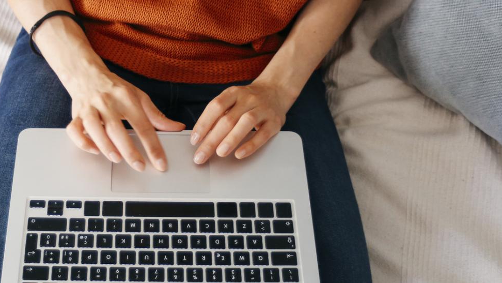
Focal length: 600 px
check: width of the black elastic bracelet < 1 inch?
no
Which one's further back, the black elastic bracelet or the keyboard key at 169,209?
black elastic bracelet
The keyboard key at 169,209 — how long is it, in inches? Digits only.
3.4
